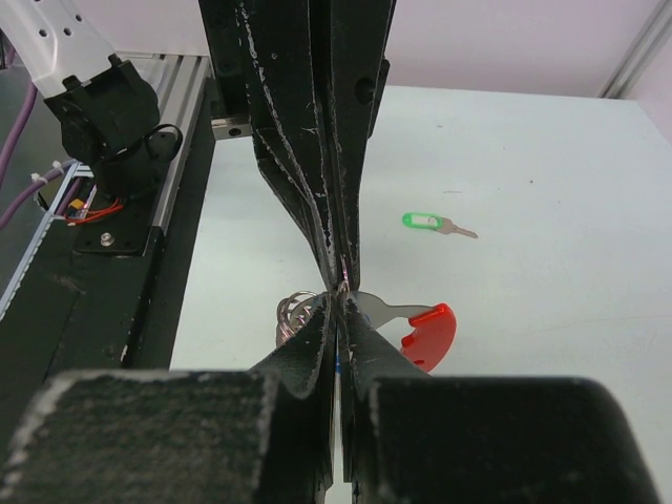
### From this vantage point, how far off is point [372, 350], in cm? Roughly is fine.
Approximately 9 centimetres

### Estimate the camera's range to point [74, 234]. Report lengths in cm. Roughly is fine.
Approximately 44 centimetres

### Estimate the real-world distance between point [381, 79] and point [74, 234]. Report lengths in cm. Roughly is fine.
Approximately 42 centimetres

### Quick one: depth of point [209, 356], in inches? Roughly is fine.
Approximately 15 inches

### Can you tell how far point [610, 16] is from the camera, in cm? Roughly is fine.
Approximately 64 centimetres

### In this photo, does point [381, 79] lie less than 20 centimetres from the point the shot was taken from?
Yes

